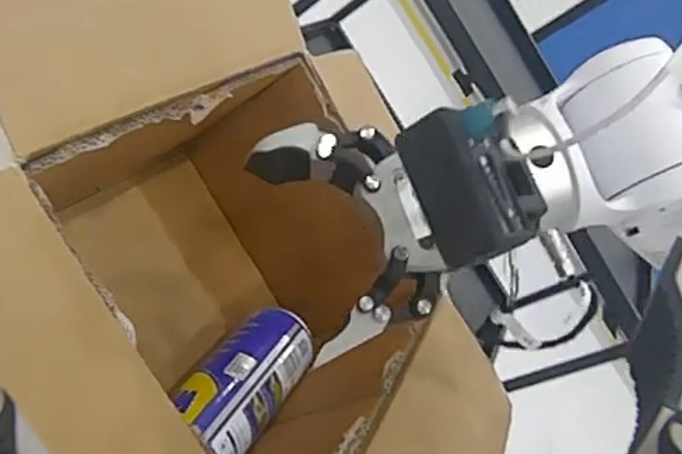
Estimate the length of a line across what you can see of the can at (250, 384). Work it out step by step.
Physical size ≈ 6.3 cm
Endpoints: (209, 355), (279, 406)
Size in pixels = √((279 − 209)² + (406 − 355)²) = 87 px
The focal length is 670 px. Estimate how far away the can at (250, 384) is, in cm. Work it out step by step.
Depth = focal length × physical size / size in pixels = 670 × 6.3 / 87 = 48.5 cm
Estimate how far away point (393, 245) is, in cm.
37.3
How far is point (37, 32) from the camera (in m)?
0.30
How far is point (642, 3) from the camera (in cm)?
283.8
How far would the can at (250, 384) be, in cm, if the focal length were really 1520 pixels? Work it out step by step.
Depth = focal length × physical size / size in pixels = 1520 × 6.3 / 87 = 110.1 cm
